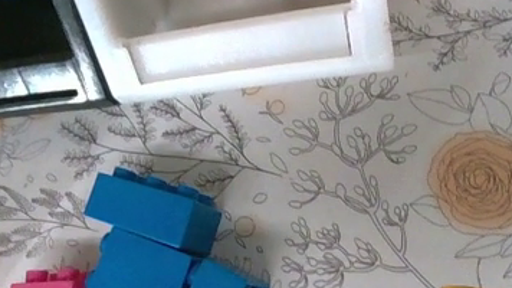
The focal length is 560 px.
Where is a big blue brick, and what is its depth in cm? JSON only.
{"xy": [176, 216], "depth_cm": 22.0}
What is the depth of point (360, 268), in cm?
22.0
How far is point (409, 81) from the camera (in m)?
0.238
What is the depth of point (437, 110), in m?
0.230
